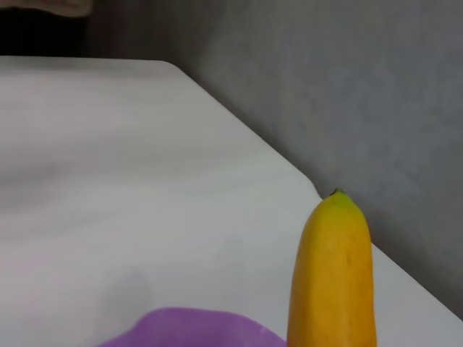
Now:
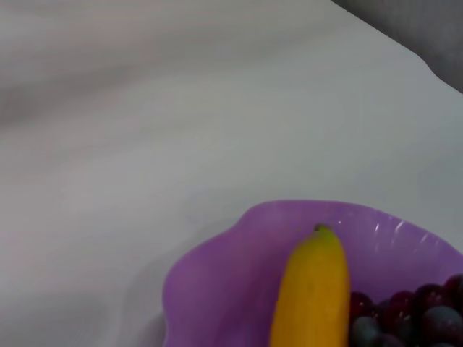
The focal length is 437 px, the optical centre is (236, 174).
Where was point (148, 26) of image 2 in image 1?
[82, 134]
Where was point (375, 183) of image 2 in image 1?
[257, 290]
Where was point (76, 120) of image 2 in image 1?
[3, 219]
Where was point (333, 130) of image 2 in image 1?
[229, 241]
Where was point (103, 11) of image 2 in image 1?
[42, 117]
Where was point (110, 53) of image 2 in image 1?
[43, 157]
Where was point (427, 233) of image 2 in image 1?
[280, 341]
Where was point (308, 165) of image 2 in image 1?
[203, 272]
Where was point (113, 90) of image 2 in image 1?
[41, 193]
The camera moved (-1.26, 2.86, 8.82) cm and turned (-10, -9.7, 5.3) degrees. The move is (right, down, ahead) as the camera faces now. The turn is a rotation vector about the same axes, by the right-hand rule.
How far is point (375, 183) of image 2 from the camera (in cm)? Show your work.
Match in image 1: (257, 290)
Lens distortion: small
Corrected for the turn = (257, 290) rotated by (10, 9.7, -5.3) degrees = (338, 207)
Parallax in x = 338 − 375 = -37 px
Pixels from centre = 338 − 236 = 102 px
Depth = (focal length × move right − pixels from centre × move ahead) ÷ parallax = (437 × (-1.26) − 102 × 8.82) ÷ (-37) = (-550.62 − 899.64) ÷ (-37) = -1450.26 ÷ (-37) = 39.2 cm
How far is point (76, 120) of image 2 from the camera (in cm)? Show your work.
Match in image 1: (3, 219)
Lens distortion: small
Corrected for the turn = (3, 219) rotated by (10, 9.7, -5.3) degrees = (93, 158)
Parallax in y = 158 − 120 = 38 px
Pixels from centre = 158 − 174 = -16 px
Depth = (focal length × move down − pixels from centre × move ahead) ÷ parallax = (437 × 2.86 − (-16) × 8.82) ÷ 38 = (1249.82 − (-141.12)) ÷ 38 = 1390.94 ÷ 38 = 36.6 cm
